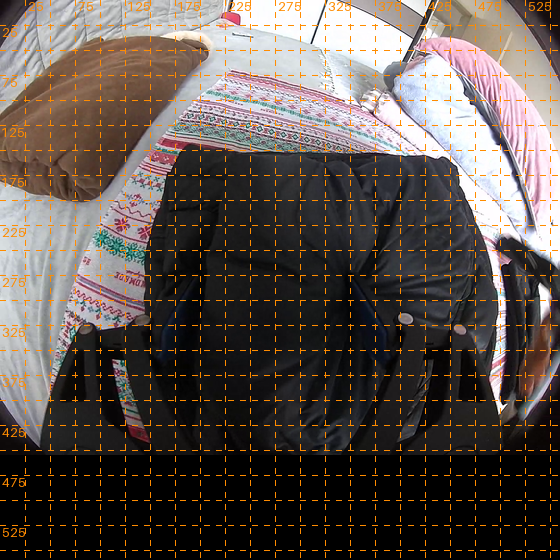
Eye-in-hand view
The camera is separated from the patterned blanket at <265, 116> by 12.7in.
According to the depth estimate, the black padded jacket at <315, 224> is 4.5in from the camera.
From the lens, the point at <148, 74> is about 8.1in away.
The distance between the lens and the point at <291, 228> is 4.4in.
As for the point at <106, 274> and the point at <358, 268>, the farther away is the point at <106, 274>.
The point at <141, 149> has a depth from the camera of 8.7in.
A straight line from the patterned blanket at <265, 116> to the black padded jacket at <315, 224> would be 10.7in long.
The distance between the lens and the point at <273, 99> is 14.4in.
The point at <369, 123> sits 16.5in from the camera.
